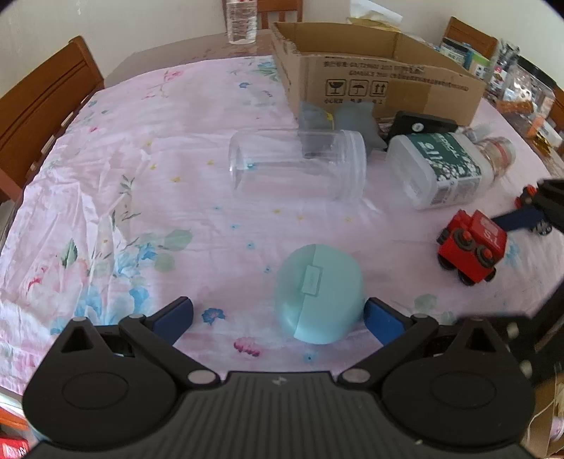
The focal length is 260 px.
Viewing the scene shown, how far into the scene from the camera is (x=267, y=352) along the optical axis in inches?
5.31

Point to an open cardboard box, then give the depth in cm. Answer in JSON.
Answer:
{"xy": [373, 73], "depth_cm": 20.7}

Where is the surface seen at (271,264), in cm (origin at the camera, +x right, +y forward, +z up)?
(-0.5, 16.6, -1.7)

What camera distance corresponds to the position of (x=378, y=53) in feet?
1.263

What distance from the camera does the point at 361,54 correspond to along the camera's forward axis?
0.387 metres

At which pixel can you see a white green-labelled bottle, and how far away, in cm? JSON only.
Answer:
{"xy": [440, 165], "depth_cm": 16.4}

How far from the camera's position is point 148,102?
0.296 m

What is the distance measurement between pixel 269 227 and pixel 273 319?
65 mm

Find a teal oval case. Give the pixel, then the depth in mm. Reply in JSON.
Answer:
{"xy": [318, 291], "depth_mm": 128}

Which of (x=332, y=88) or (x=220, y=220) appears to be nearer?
(x=220, y=220)

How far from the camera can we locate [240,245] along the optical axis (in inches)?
6.84

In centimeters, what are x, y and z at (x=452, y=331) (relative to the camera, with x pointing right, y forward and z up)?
(6.5, 7.9, -3.5)

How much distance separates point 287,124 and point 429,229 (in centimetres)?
17.0

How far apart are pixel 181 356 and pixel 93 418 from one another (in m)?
0.035

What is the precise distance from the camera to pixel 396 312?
108 millimetres

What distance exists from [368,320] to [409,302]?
0.140ft

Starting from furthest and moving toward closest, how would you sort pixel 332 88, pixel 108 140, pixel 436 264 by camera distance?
pixel 108 140 → pixel 332 88 → pixel 436 264

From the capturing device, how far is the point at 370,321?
0.125 m

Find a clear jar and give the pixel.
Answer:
(296,164)

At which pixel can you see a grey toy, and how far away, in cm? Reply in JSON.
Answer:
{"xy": [338, 119], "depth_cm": 19.8}

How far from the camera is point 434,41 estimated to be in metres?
1.063

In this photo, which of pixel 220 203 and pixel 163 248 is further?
pixel 220 203
